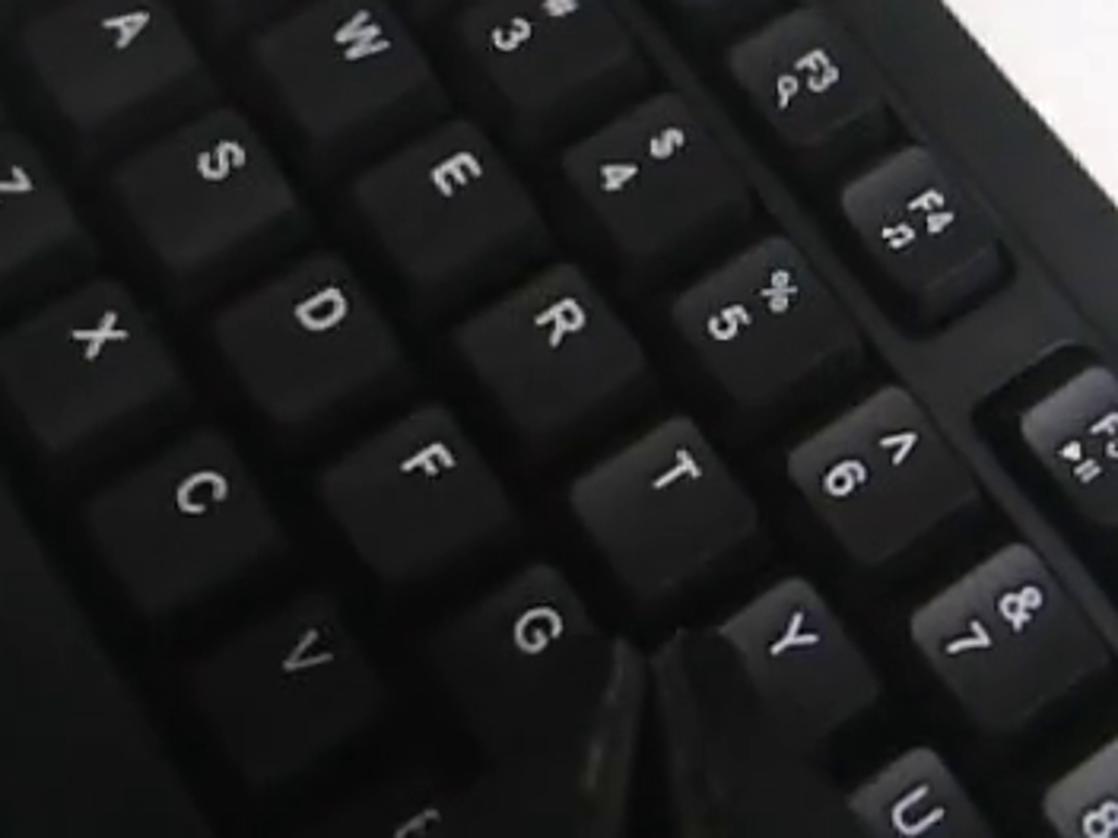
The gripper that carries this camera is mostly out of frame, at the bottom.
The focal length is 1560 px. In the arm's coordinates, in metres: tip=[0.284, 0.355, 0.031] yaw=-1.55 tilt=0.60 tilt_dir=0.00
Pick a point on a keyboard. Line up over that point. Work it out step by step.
Keyboard: pixel (303, 211)
Where the gripper would land: (631, 822)
Offset right in the image ≈ -0.034 m
Offset up in the image ≈ 0.058 m
Image right, in the arm's axes = (cos(yaw), sin(yaw)) = (cos(-1.55), sin(-1.55)) = (0.021, -1.000)
Image up, in the arm's axes = (-sin(yaw), cos(yaw)) = (1.000, 0.021)
Move = offset right × image right + offset up × image up = -0.034 × (0.021, -1.000) + 0.058 × (1.000, 0.021) = (0.057, 0.035) m
Target = tip + move = (0.284, 0.355) + (0.057, 0.035) = (0.341, 0.390) m
Length of the move = √(0.057² + 0.035²) = 0.067 m
Lined up to begin with (within 0.02 m)? 0.067 ≥ 0.02, so no
